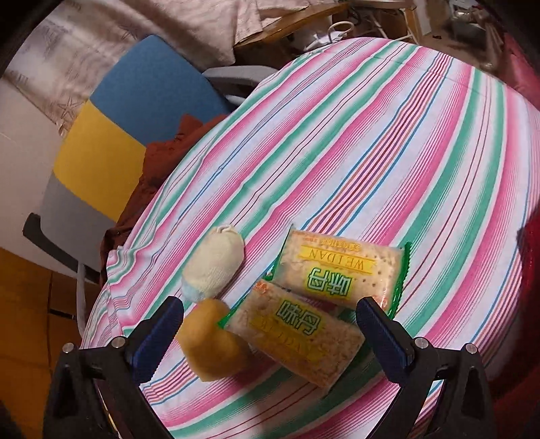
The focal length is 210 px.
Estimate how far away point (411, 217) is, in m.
0.143
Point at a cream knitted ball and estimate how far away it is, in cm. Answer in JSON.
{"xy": [214, 265], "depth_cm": 18.2}
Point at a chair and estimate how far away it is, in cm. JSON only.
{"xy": [135, 112], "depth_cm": 58.5}
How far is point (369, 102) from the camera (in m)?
0.203
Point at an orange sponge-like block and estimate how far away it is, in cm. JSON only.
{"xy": [212, 341], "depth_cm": 16.2}
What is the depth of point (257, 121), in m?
0.284
